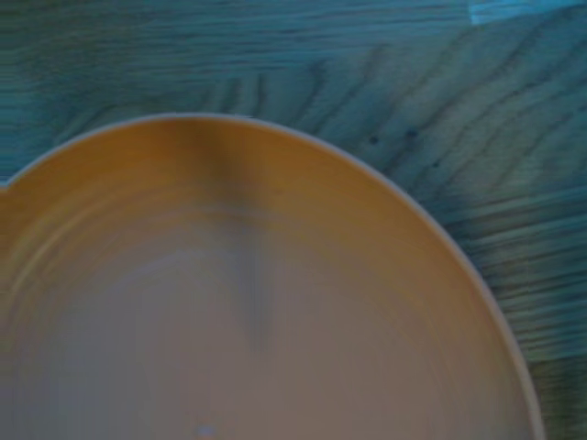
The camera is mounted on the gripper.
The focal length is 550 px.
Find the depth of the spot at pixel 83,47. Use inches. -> 7.8 in
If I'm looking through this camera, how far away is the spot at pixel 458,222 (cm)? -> 16.9 cm
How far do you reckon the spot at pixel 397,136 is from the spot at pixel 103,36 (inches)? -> 4.4 in
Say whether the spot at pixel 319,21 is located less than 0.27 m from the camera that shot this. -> Yes
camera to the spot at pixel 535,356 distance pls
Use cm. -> 16.5 cm
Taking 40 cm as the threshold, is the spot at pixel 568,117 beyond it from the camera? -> No
